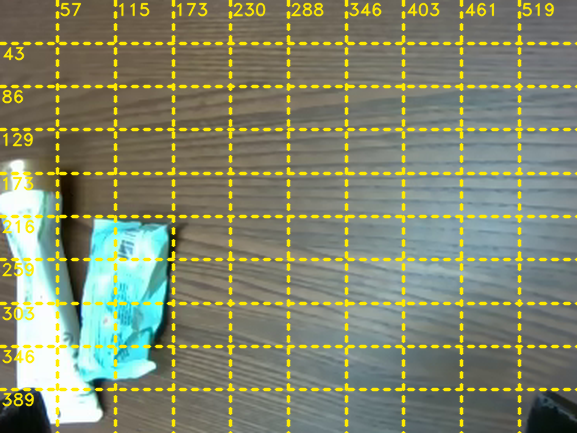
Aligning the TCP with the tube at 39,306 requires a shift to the left.
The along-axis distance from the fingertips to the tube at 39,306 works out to 25.6 cm.
